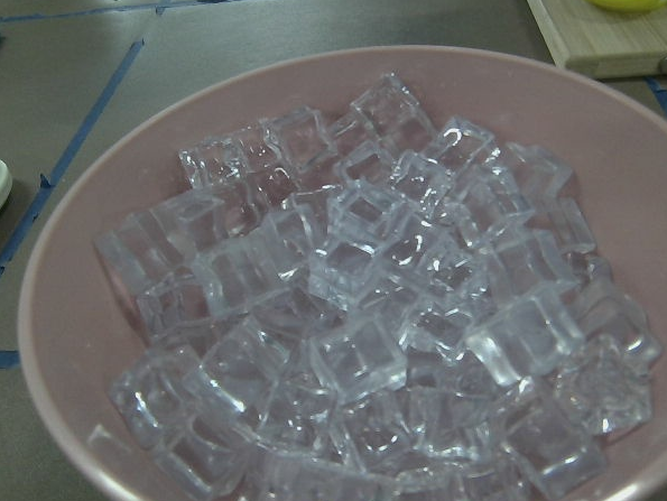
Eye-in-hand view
From the lens, the surface at 109,488 is about 11.8 cm away.
From the lens, the surface at 325,72 is about 24.1 cm away.
From the lens, the surface at 183,22 is about 49.3 cm away.
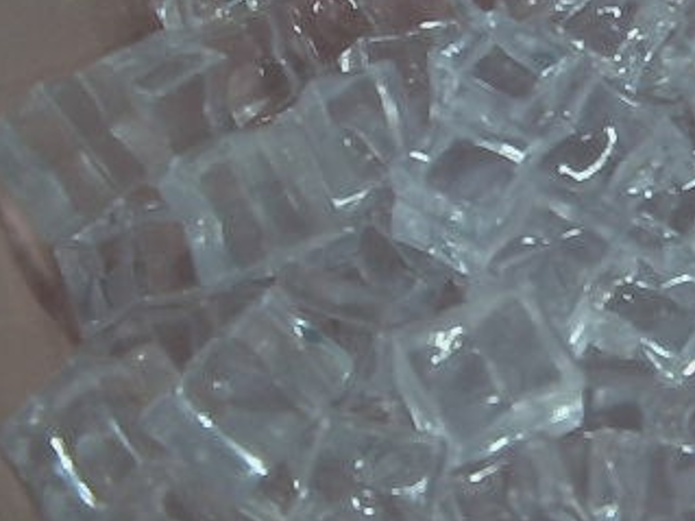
From the lens, the surface at 194,197 is about 20.3 cm away.
From the lens, the surface at 351,57 is about 22.4 cm away.
From the lens, the surface at 81,491 is about 17.0 cm away.
